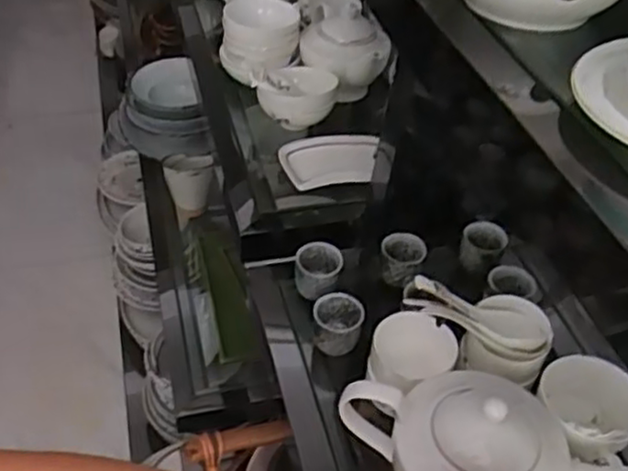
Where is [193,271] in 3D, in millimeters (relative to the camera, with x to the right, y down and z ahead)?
(-281, 85, 1636)

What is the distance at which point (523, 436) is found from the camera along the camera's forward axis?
1.756 feet

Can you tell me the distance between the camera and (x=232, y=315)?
1.222 metres

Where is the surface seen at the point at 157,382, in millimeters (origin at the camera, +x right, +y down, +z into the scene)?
(-322, 302, 1431)

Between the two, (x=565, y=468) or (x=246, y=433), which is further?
(x=246, y=433)

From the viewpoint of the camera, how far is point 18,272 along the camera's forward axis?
2074mm

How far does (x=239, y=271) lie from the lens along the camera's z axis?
48.92 inches

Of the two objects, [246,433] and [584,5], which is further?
[246,433]

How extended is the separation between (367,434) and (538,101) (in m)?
0.294

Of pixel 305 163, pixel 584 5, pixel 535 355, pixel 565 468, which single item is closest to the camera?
pixel 584 5

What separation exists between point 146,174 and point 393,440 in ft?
3.274

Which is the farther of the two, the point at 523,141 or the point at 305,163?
the point at 523,141

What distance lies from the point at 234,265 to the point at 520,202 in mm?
1060

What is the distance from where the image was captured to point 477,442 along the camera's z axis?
53.6 centimetres

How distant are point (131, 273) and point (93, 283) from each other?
16.39 inches

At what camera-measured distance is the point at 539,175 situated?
1.975 metres

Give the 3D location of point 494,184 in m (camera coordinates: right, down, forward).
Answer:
(0.522, -0.147, 2.036)

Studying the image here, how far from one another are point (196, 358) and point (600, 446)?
3.161 ft

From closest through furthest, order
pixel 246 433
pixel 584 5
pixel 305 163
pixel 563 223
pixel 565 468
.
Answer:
pixel 584 5, pixel 565 468, pixel 246 433, pixel 305 163, pixel 563 223

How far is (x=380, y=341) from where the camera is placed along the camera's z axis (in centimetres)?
65.6

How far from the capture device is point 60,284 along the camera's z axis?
2.037 meters

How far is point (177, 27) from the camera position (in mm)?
1591

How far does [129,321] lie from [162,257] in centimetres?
20.0
